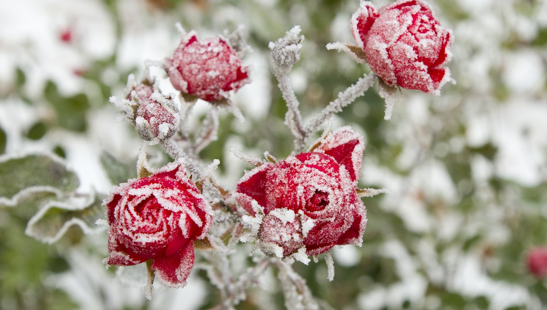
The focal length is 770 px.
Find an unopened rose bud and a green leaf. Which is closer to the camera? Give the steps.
Unopened rose bud: at (206, 68), depth ≈ 24.0 cm
Green leaf: at (66, 217), depth ≈ 27.9 cm
Depths: 24.0 < 27.9
Closer to the camera: unopened rose bud
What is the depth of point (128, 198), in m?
0.210
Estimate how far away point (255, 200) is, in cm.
21.7
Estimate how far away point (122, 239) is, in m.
0.211
